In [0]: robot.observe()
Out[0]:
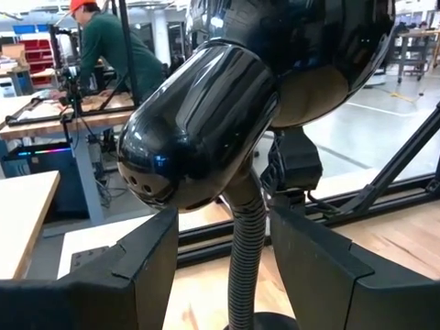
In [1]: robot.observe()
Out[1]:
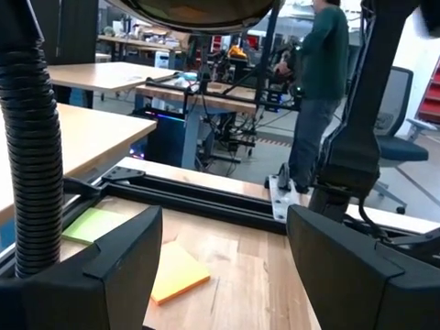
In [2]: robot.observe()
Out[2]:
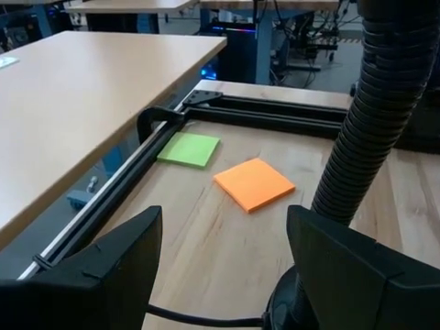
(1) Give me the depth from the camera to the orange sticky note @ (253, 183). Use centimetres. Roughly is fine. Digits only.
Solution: 38
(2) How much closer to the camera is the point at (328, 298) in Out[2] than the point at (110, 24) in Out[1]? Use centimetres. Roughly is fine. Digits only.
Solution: 415
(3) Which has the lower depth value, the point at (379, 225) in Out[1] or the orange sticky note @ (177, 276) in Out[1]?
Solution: orange sticky note @ (177, 276) in Out[1]
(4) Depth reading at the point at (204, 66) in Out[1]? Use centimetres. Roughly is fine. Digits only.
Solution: 192
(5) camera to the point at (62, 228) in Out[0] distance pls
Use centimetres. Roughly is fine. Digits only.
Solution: 185
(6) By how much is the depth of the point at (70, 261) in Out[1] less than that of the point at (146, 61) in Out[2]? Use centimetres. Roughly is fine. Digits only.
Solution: 81
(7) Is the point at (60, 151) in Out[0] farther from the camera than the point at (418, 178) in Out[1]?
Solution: No.
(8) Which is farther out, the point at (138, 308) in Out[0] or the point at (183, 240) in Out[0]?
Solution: point at (183, 240) in Out[0]
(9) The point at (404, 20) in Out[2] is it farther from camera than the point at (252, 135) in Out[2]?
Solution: No.
